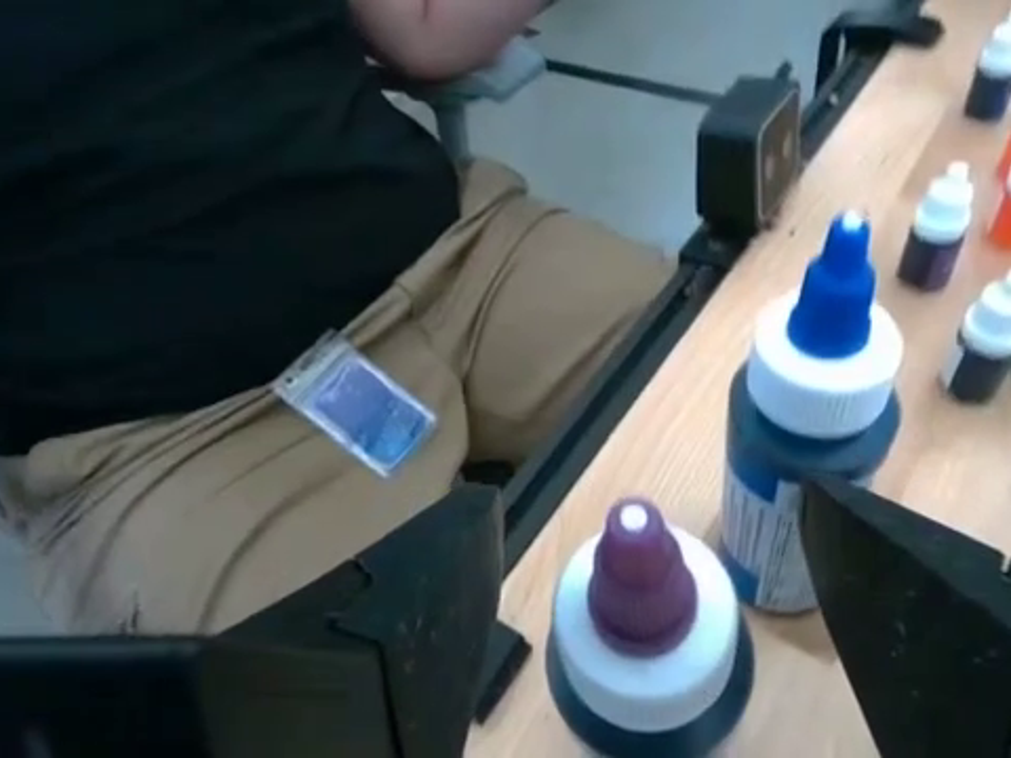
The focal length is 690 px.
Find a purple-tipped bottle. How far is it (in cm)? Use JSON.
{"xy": [637, 632], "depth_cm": 8.9}
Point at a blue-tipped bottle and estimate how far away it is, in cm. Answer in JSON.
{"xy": [811, 422], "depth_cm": 12.7}
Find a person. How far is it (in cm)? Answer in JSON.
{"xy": [186, 253], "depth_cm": 46.9}
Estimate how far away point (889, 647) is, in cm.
7.9
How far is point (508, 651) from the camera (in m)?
0.185
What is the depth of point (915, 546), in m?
0.075
